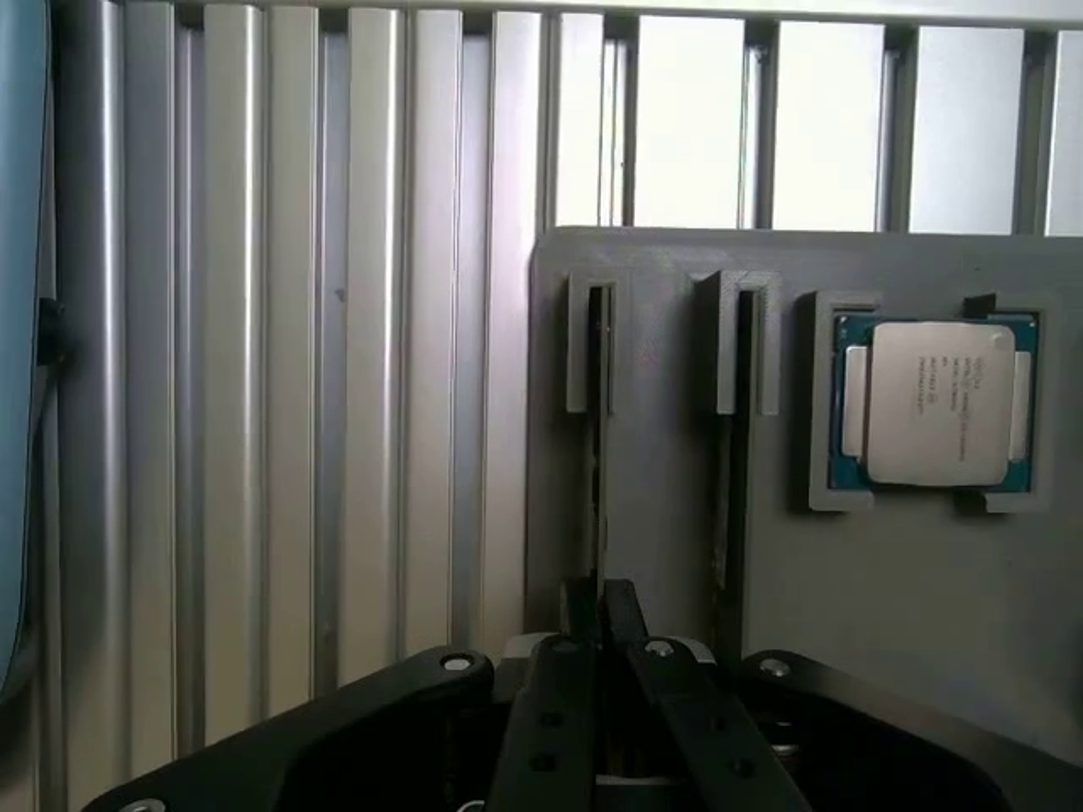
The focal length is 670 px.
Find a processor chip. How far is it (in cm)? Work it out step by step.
Pixel: (941, 376)
Edge pixels: (936, 486), (943, 323)
Apparent span = sqrt((943 - 936)^2 + (486 - 323)^2) = 163 px
Actual span ≈ 4.2 cm
Depth = focal length * actual span / apparent span = 670 * 4.2 / 163 = 17.3 cm
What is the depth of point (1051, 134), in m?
0.189
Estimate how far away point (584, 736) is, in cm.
8.3
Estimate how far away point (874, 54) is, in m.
0.187
